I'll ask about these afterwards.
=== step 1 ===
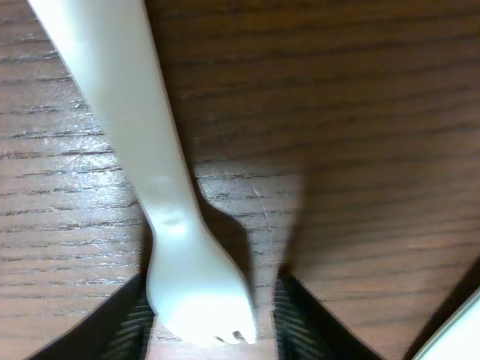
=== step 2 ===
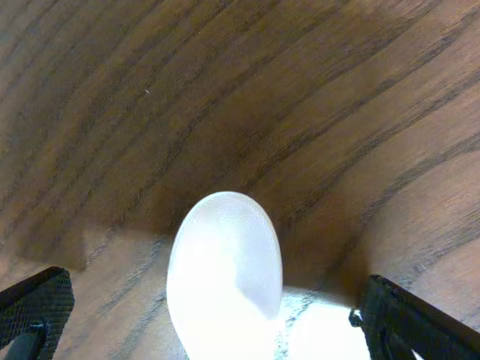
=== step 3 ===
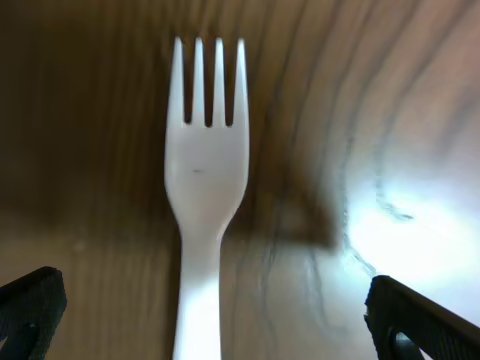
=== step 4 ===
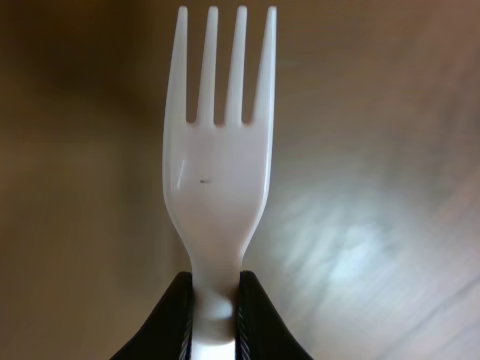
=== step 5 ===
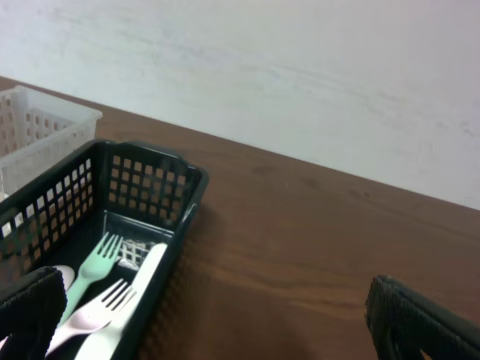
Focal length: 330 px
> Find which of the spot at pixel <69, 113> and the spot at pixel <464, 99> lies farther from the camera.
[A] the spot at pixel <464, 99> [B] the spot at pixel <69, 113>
[A]
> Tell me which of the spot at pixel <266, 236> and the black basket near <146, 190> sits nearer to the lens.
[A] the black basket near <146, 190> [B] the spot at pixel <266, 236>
[A]
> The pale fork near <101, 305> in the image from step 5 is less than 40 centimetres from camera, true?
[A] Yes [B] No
[A]
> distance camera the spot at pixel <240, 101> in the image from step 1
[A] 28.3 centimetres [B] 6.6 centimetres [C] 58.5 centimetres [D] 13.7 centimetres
[B]
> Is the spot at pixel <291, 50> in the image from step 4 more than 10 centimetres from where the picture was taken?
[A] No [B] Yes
[B]
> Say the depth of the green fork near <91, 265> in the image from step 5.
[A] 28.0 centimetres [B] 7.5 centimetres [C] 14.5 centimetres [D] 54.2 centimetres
[A]
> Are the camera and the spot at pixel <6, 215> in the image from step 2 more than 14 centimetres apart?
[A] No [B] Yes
[A]
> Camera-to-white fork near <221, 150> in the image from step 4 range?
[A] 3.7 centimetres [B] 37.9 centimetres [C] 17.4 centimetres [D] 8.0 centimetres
[D]
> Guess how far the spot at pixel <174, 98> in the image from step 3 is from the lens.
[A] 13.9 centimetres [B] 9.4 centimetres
[B]
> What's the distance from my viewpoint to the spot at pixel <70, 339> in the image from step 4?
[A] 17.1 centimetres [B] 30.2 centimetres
[A]
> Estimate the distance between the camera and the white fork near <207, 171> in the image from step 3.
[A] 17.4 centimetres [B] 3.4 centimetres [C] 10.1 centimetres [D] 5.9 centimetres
[C]
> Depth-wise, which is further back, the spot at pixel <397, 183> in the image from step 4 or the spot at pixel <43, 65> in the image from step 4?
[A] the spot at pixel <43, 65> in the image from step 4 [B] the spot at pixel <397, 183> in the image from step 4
[B]
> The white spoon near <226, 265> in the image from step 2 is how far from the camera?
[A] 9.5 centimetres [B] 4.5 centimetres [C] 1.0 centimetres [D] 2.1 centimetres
[A]
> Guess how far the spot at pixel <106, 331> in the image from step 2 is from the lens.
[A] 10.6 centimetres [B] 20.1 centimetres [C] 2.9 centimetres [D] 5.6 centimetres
[A]
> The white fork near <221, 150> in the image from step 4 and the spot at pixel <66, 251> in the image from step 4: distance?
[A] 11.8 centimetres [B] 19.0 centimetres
[A]
